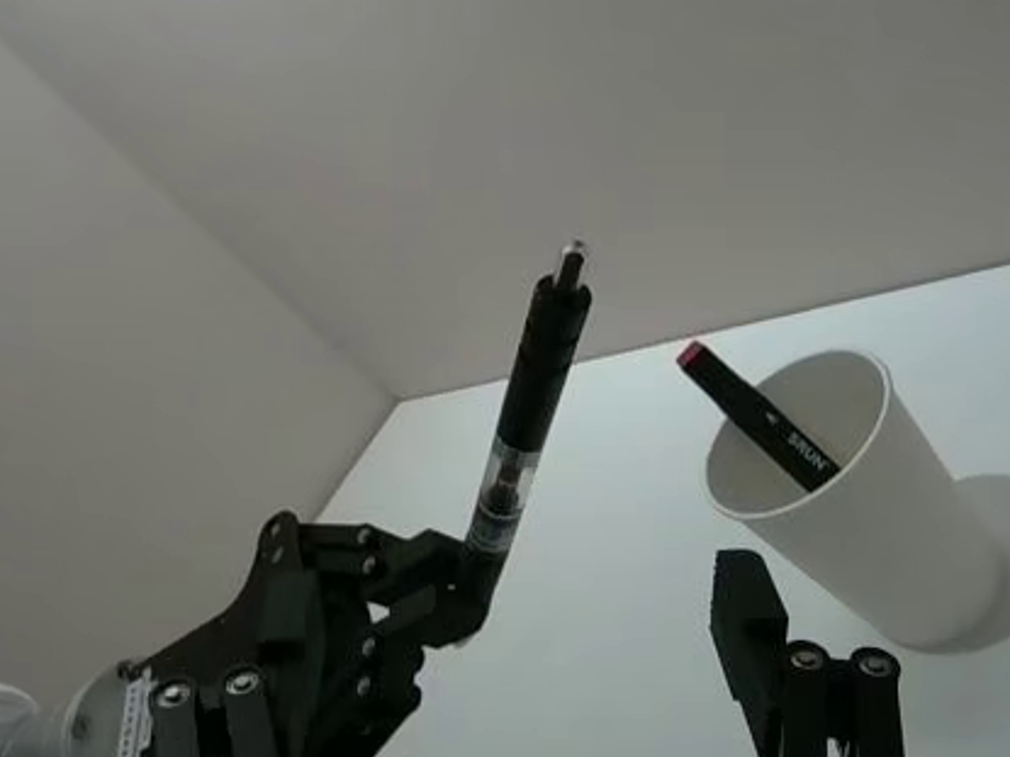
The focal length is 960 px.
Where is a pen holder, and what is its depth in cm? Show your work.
Position in the image: (891, 539)
Edges: (813, 575), (921, 431)
Size in the image = sqrt((921 - 813)^2 + (575 - 431)^2) = 180 px
Actual size ≈ 7.1 cm
Distance from the camera = focal length * actual size / size in the image = 960 * 7.1 / 180 = 37.9 cm
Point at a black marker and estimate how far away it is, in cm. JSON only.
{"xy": [750, 410], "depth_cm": 41.5}
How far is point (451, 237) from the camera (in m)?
0.824
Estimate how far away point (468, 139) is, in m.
0.717
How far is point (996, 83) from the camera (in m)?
0.474
